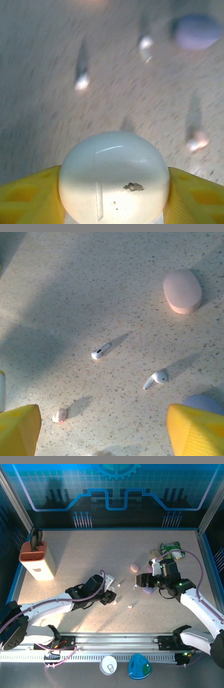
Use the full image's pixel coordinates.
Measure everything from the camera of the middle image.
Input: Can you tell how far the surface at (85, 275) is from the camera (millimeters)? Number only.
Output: 350
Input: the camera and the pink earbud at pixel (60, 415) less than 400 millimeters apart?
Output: yes
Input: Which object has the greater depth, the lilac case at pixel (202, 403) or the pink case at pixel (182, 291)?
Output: pink case
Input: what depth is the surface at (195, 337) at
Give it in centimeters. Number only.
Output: 24
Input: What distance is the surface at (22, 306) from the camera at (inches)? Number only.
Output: 16
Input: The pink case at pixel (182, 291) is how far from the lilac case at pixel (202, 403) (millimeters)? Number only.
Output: 136
